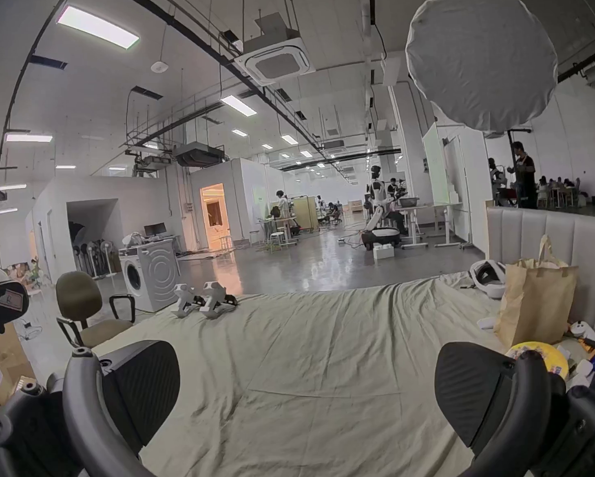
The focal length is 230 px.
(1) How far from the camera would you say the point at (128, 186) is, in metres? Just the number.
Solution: 6.111
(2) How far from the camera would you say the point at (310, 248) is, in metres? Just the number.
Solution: 5.506
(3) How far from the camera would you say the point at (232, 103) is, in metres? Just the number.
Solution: 4.239
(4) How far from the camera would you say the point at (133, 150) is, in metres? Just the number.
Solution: 6.146
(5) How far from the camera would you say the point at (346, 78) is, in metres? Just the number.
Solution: 6.186
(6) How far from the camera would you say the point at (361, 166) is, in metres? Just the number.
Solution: 7.101
